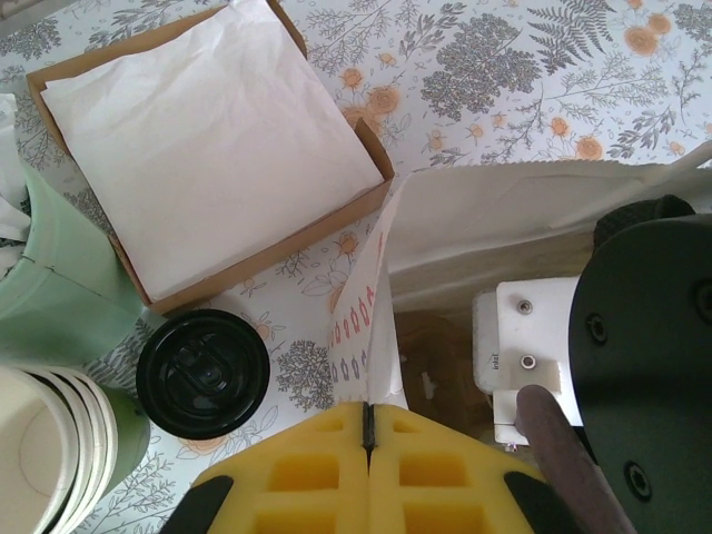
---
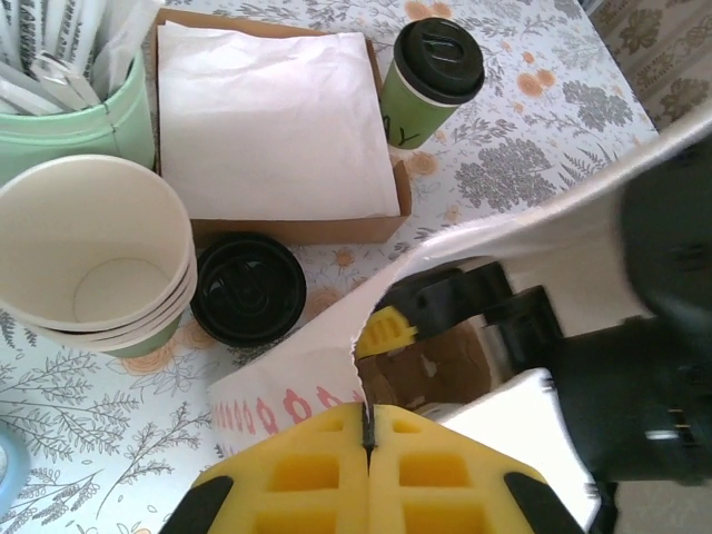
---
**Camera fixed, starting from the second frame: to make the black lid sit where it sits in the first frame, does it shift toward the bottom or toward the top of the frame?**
toward the bottom

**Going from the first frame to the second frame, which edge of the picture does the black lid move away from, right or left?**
left

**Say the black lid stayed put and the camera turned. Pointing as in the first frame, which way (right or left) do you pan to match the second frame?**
left

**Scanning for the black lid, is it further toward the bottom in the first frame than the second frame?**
yes

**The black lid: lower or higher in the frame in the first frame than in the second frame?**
lower

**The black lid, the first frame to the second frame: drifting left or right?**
right

